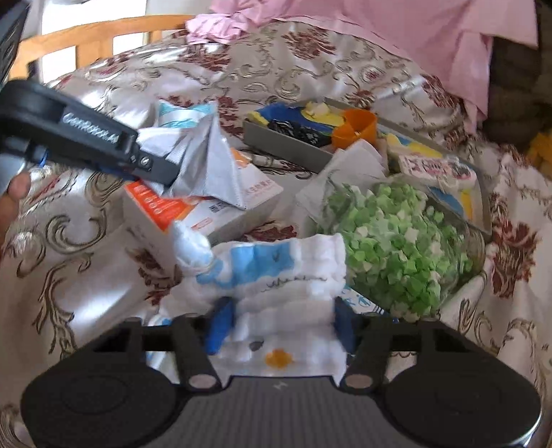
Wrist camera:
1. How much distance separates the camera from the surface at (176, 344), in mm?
about 68 millimetres
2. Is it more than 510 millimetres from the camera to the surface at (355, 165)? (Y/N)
N
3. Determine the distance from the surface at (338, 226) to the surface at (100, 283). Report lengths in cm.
about 18.6 centimetres
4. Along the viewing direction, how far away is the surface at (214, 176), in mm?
about 198 millimetres
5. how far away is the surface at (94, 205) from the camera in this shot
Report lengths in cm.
about 22.4 centimetres
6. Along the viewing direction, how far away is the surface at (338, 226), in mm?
about 204 millimetres
